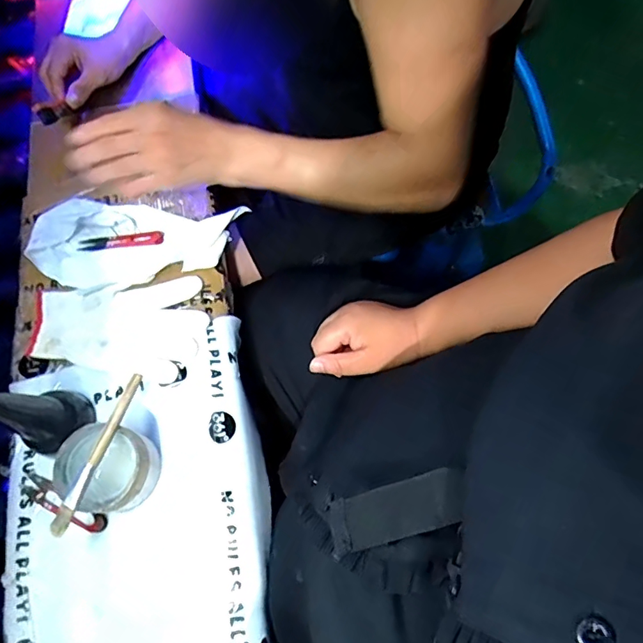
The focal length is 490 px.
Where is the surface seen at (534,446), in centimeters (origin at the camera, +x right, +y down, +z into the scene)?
(9.9, 5.8, 22.9)

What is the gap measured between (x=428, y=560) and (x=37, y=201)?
65.3cm

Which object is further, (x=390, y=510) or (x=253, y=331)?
(x=253, y=331)

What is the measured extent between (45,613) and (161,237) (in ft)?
1.366

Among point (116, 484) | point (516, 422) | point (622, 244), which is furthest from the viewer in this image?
point (116, 484)

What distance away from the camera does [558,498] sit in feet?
0.680

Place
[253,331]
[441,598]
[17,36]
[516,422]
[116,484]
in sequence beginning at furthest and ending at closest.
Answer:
[17,36], [253,331], [116,484], [441,598], [516,422]

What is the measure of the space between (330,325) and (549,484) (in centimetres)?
29.5

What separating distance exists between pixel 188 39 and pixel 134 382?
0.538 metres

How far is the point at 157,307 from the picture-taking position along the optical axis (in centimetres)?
57.7

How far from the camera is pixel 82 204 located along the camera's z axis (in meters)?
0.633

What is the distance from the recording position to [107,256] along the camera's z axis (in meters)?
0.607

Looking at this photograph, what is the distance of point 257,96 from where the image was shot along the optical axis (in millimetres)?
776

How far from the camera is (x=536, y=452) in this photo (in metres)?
0.226

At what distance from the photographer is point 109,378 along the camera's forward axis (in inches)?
21.69

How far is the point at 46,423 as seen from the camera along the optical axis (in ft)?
1.610

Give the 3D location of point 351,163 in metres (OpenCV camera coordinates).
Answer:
(0.030, -0.160, 0.498)

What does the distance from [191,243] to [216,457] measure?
0.263m

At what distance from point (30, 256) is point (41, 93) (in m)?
0.263

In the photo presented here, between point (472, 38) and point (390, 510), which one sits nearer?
point (390, 510)

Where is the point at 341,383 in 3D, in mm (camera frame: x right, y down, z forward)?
(20, 63, 499)

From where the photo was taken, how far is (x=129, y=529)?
49.5cm

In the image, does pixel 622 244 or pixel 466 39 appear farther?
pixel 466 39
